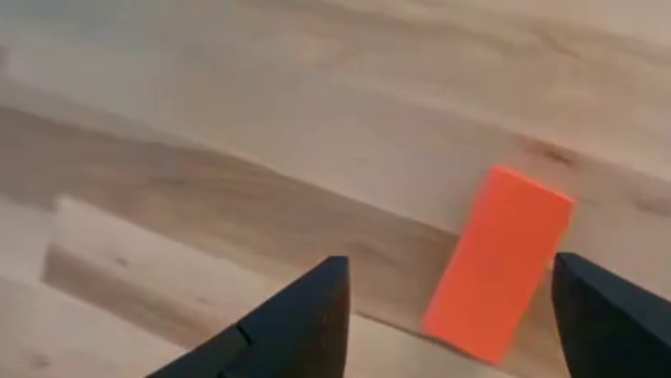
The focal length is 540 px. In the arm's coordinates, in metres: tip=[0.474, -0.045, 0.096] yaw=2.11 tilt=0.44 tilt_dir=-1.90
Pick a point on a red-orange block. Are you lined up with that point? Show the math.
Red-orange block: pixel (521, 213)
Going straight down, the gripper lands at: (499, 236)
Error right in the picture ≈ 0.007 m
Error up in the picture ≈ 0.008 m
Picture right, in the arm's axes = (cos(yaw), sin(yaw)) = (cos(2.11), sin(2.11)) = (-0.513, 0.858)
Picture up, in the arm's axes = (-sin(yaw), cos(yaw)) = (-0.858, -0.513)
Move = error right * picture right + error up * picture up = 0.007 * (-0.513, 0.858) + 0.008 * (-0.858, -0.513) = (-0.010, 0.002) m
Goal = tip + move = (0.474, -0.045) + (-0.010, 0.002) = (0.464, -0.043) m
Length of the move = sqrt((-0.010)^2 + 0.002^2) = 0.010 m
Lined up (within 0.02 m)? 0.010 < 0.02, so yes
